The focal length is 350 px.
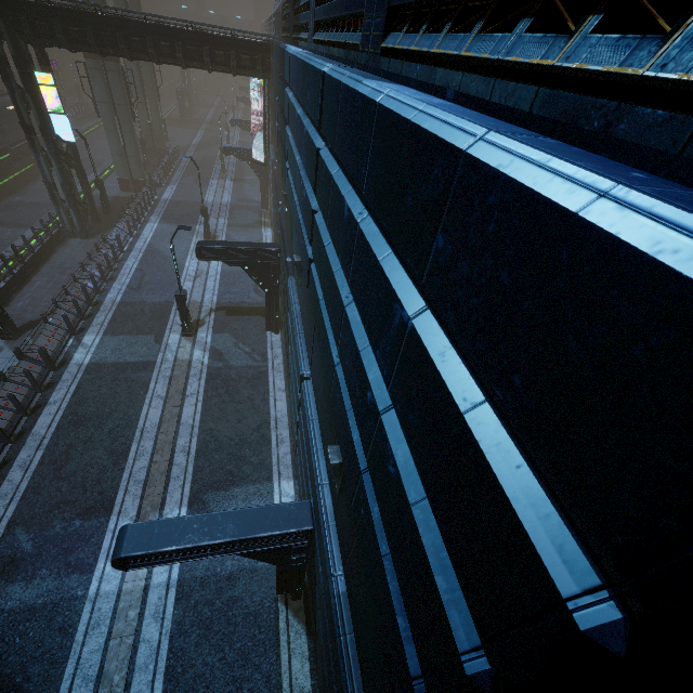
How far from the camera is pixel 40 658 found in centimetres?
840

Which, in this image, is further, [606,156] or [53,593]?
[53,593]

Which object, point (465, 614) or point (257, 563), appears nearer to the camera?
point (465, 614)

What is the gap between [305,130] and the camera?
21.5ft

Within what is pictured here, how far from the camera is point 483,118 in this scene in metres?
1.88

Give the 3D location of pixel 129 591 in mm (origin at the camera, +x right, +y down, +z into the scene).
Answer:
(-6006, 6785, 9586)

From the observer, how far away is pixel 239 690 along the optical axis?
8461mm

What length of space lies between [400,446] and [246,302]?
19394mm

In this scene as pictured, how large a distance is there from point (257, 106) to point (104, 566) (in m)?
58.7

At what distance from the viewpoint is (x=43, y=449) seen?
12.3m

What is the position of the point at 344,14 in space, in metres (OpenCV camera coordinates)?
(-0.02, -5.04, 5.27)

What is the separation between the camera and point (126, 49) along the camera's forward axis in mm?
17656

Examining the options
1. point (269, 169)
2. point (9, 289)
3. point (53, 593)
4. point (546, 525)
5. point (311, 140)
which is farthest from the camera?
point (269, 169)

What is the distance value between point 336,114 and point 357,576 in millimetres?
5701

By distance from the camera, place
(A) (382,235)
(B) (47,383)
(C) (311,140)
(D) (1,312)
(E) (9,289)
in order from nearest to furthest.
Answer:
(A) (382,235) → (C) (311,140) → (B) (47,383) → (D) (1,312) → (E) (9,289)

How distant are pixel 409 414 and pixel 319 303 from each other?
357 cm

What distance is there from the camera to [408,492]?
2301 mm

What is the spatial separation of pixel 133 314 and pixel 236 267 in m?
7.28

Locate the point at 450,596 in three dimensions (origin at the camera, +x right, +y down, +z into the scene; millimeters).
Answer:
(560, 1337, 1856)

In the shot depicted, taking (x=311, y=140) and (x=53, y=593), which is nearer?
(x=311, y=140)

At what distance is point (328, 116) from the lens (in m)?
4.46

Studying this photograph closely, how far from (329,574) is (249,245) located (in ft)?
44.3

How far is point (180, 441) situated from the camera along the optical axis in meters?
13.2
